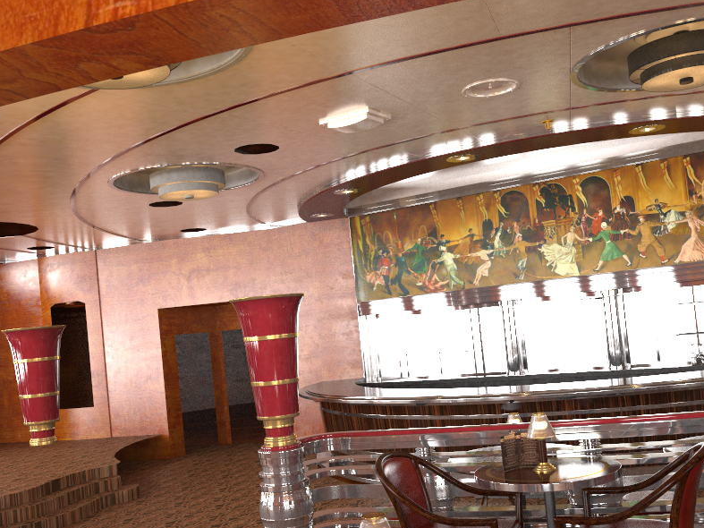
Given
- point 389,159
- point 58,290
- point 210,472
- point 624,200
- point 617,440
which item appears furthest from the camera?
point 58,290

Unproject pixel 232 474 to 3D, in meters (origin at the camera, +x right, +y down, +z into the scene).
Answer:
(-1.63, 2.86, 10.71)

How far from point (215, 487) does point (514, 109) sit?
235 inches

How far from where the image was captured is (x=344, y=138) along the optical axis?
7.52m

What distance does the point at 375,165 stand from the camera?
889 cm

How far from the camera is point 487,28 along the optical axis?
5010 millimetres

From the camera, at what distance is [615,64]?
6.64 metres

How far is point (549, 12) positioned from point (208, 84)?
7.66 ft

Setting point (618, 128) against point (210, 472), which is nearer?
point (618, 128)

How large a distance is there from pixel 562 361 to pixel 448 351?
1.73 meters

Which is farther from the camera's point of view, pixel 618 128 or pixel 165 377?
pixel 165 377

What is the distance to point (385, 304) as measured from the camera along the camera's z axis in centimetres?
1201

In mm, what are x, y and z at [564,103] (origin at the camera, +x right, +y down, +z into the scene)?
(1868, -1406, 6986)

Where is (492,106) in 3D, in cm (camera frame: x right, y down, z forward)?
(121, -135, 689)

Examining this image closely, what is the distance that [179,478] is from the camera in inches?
427

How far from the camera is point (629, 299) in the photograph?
10261 mm

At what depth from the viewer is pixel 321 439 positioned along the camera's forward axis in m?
4.19

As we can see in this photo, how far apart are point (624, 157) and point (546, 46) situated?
5.09 meters

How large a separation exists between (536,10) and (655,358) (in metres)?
6.56

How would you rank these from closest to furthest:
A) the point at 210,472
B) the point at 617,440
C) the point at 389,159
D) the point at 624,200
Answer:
the point at 617,440
the point at 389,159
the point at 624,200
the point at 210,472

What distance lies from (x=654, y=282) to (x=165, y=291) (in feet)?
24.8

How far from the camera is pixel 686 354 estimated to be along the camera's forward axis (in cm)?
986
